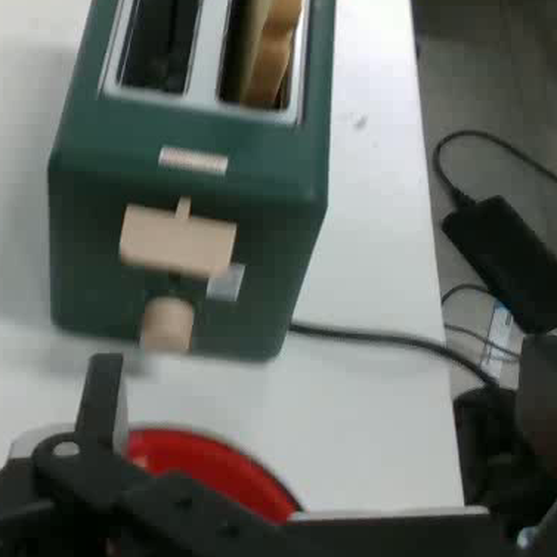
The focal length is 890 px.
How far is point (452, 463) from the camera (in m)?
0.49
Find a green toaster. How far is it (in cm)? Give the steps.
Location: (189, 192)
Endpoints: (59, 126), (328, 137)
Size in pixels = √((328 − 59)² + (137 − 126)²) = 269 px
Real size ≈ 12.1 cm
Depth = focal length × real size ÷ size in pixels = 890 × 12.1 ÷ 269 = 40.0 cm
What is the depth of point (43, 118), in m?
0.61
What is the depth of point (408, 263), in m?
0.56
